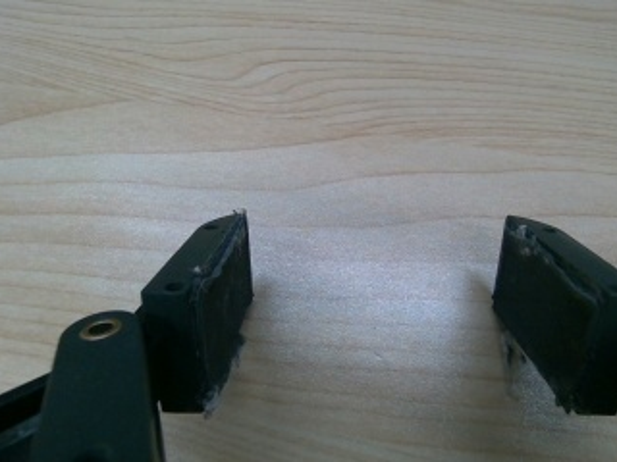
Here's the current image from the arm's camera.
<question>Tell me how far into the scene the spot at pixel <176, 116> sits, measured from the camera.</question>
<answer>Roughly 5 inches</answer>
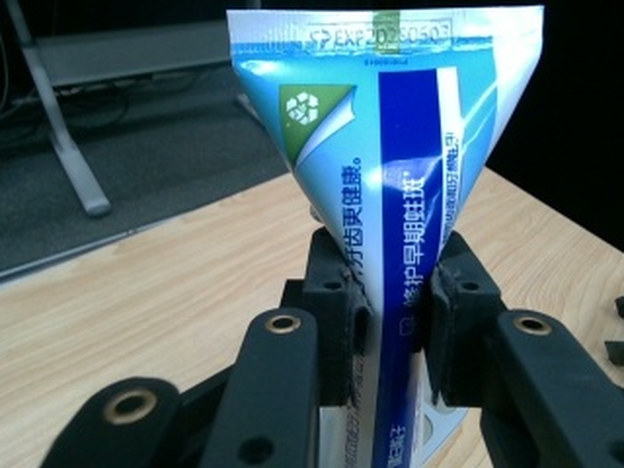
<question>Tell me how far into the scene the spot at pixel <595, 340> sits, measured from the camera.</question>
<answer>Roughly 16 inches</answer>
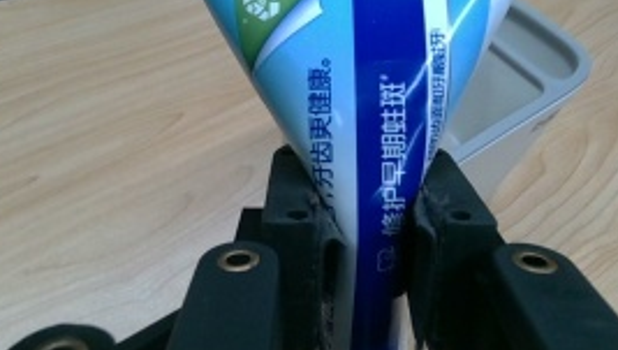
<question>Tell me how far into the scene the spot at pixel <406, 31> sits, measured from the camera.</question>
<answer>Roughly 3 inches</answer>
